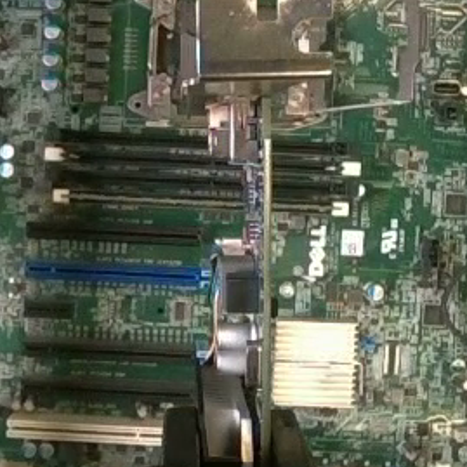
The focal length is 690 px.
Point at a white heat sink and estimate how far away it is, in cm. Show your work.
Pixel: (320, 365)
Edges: (315, 407), (318, 322)
Size in the image = sqrt((318 - 315)^2 + (407 - 322)^2) = 85 px
Real size: about 4.4 cm
Depth = focal length * real size / size in the image = 690 * 4.4 / 85 = 35.7 cm
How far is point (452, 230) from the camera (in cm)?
35.1
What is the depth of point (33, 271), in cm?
34.8
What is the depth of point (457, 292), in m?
0.35
